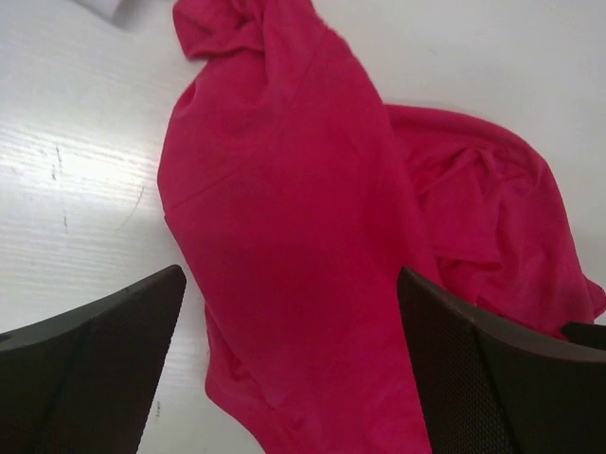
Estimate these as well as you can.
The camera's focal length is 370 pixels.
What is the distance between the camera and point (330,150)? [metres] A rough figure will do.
0.26 metres

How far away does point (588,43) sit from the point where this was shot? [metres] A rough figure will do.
0.36 metres

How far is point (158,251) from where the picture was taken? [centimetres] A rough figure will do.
26 centimetres

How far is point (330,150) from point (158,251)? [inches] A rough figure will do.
5 inches

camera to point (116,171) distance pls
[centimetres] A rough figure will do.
24 centimetres

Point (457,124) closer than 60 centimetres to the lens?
yes

